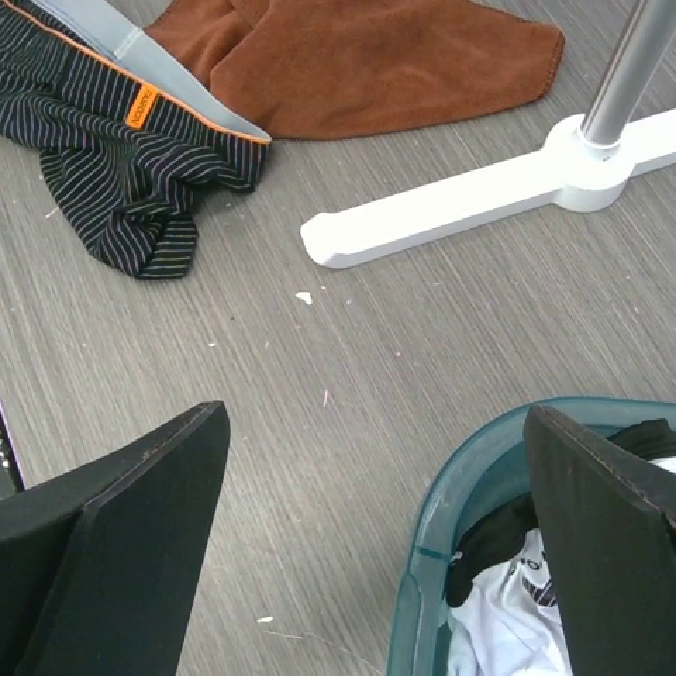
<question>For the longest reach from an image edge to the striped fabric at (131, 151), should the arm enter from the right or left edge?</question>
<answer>Right.</answer>
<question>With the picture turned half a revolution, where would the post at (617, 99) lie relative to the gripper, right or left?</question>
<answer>Left.</answer>
